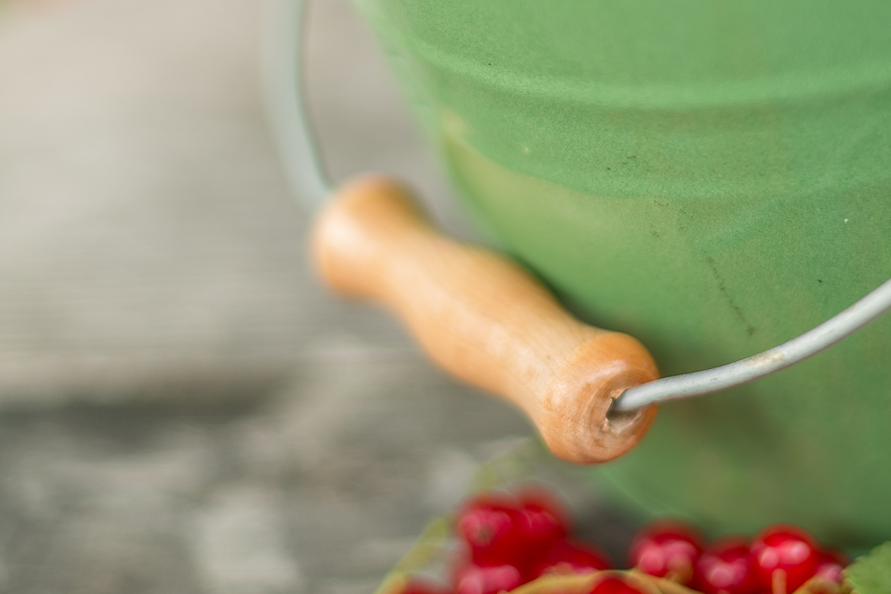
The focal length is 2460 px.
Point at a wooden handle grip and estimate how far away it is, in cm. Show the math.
Location: (483, 320)
Edges: (325, 206), (640, 434)
Size in pixels = sqrt((640 - 325)^2 + (434 - 206)^2) = 389 px
Real size ≈ 4.5 cm
Distance from the camera = focal length * real size / size in pixels = 2460 * 4.5 / 389 = 28.5 cm
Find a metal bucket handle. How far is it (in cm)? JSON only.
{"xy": [619, 373], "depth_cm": 26.9}
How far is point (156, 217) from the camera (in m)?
0.373
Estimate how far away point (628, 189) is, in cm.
26.3
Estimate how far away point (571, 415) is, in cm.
26.6
